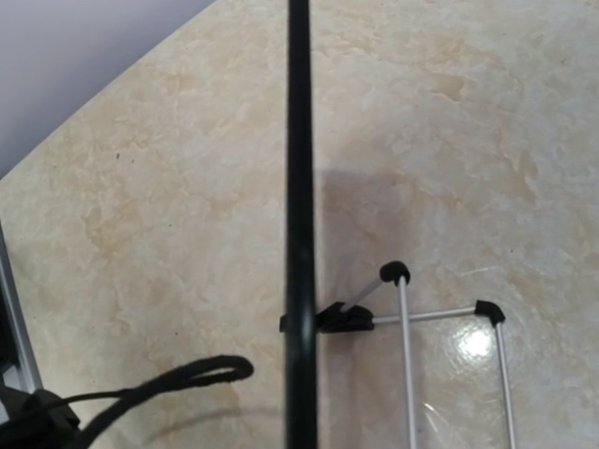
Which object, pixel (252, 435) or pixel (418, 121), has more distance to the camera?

pixel (418, 121)

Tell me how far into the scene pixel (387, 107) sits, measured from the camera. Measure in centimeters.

47

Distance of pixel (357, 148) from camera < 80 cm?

Yes

